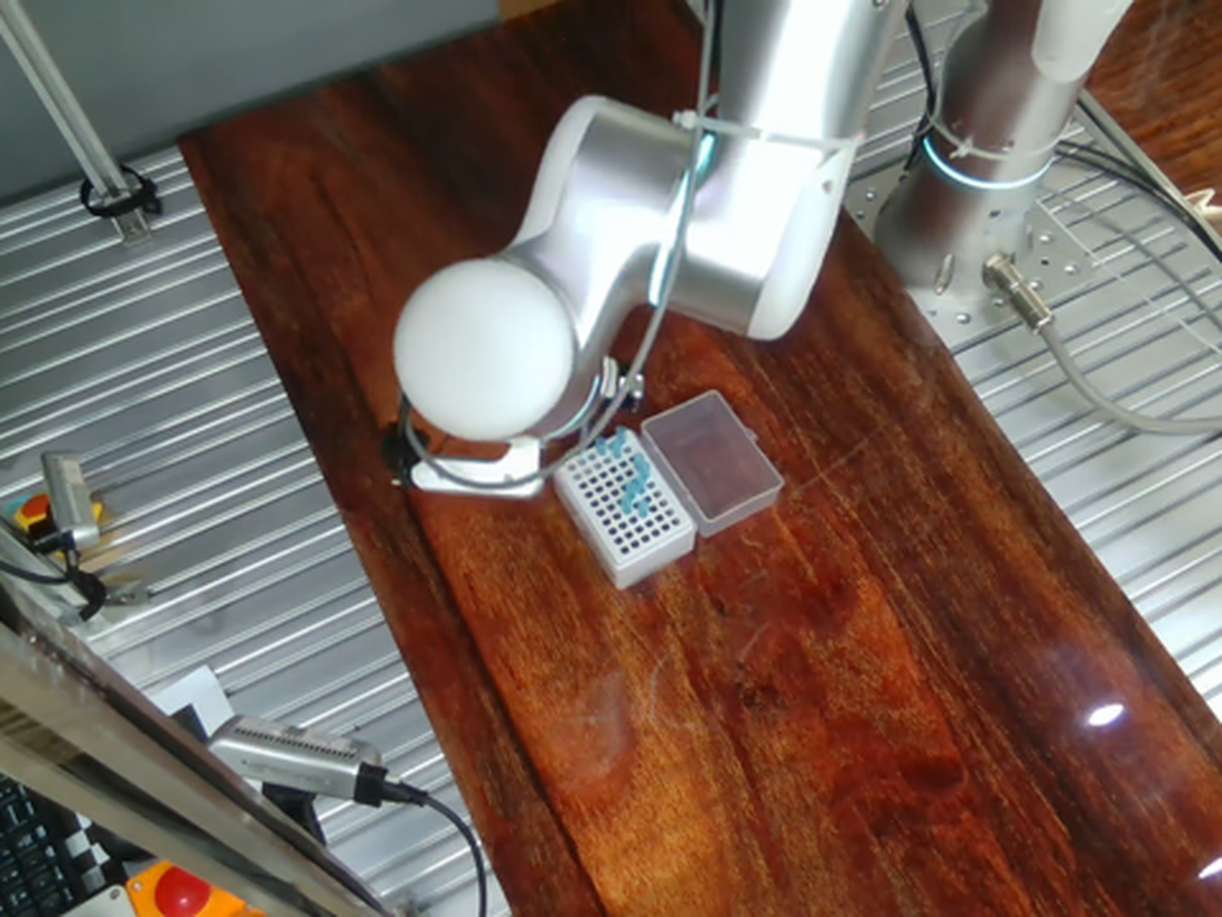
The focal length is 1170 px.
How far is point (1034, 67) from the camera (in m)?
0.952
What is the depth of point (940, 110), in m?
1.058
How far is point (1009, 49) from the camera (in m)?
0.952
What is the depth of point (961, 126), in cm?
104.0
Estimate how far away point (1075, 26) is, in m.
0.900
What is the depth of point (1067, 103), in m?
1.007
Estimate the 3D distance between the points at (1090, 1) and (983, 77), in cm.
12.2
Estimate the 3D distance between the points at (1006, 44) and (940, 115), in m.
0.117
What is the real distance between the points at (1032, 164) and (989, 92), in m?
0.098
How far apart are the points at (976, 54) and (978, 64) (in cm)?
0.9
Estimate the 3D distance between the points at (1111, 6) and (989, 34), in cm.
9.6
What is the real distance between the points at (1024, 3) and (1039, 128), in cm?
14.0
